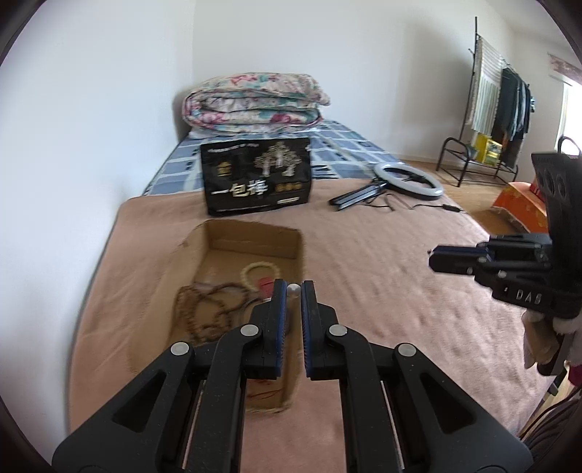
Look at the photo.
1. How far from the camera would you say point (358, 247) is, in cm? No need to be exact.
41 cm
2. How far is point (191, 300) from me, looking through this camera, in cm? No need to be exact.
29 cm
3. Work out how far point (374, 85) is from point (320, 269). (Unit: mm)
1729 mm
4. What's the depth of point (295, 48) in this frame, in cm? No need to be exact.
116 cm
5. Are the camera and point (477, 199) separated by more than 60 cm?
yes
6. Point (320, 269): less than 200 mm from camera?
no
